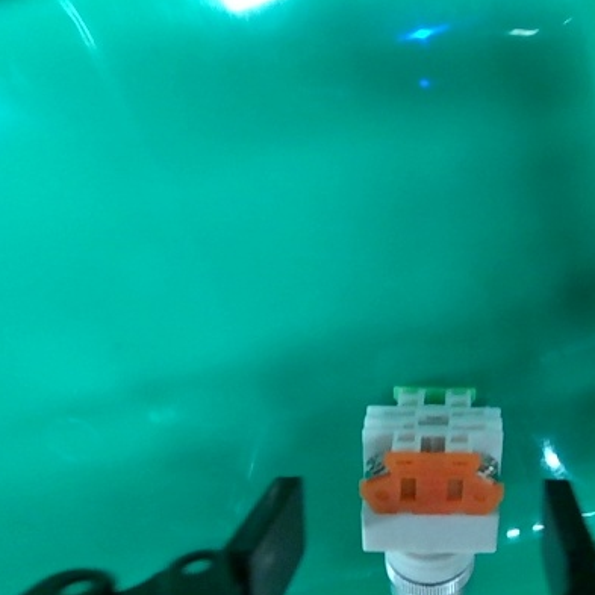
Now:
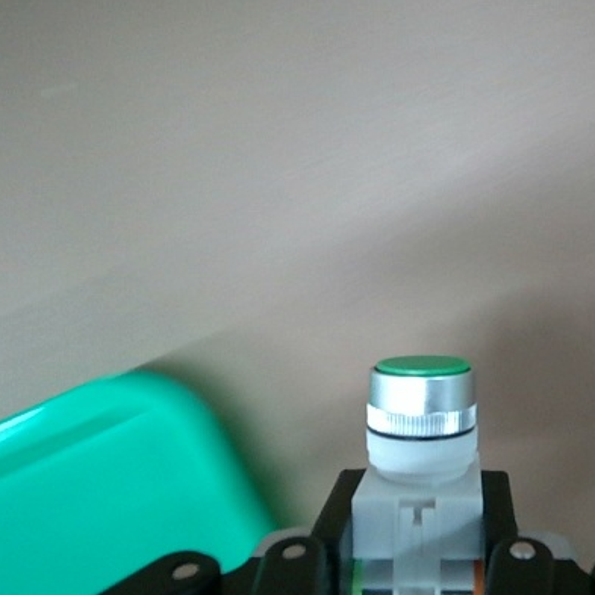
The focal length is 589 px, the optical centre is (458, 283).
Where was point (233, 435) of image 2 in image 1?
out of view
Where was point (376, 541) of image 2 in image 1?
moved
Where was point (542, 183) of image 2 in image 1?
out of view
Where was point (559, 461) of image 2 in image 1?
out of view
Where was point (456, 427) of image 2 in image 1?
moved
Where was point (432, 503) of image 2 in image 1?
moved
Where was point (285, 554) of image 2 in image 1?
on the gripper
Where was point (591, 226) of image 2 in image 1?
out of view
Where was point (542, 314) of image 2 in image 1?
out of view
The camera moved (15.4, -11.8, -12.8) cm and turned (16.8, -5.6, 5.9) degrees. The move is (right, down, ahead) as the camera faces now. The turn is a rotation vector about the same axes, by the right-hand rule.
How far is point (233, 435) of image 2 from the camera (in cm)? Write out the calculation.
Match in image 1: out of view, so can't triangulate
Depth by eye ~ 26.1 cm
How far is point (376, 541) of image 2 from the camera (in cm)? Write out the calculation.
Match in image 1: it moved, so can't triangulate
Depth by eye ~ 12.8 cm
